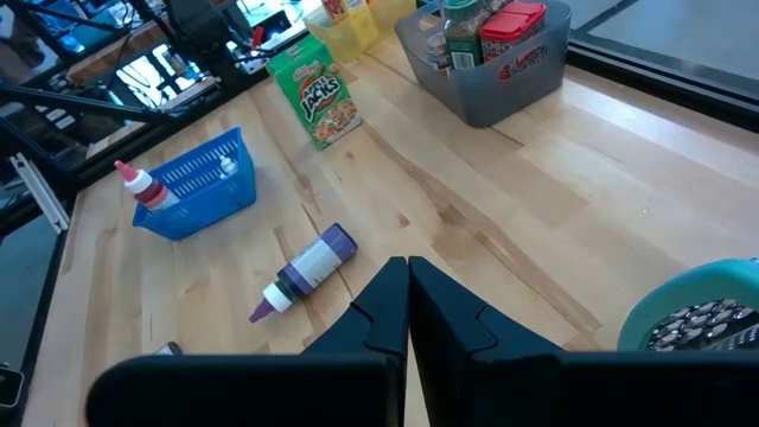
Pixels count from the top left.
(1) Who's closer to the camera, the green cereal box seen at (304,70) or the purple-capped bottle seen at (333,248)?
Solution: The purple-capped bottle.
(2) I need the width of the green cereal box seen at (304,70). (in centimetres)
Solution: Approx. 6.8 centimetres.
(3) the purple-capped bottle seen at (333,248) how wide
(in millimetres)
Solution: Approx. 34 millimetres.
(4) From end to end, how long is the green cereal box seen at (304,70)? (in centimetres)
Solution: Approx. 12.8 centimetres.
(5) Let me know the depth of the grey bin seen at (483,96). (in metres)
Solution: Approx. 0.403 metres.
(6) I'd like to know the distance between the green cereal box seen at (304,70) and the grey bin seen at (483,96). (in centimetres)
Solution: Approx. 20.9 centimetres.
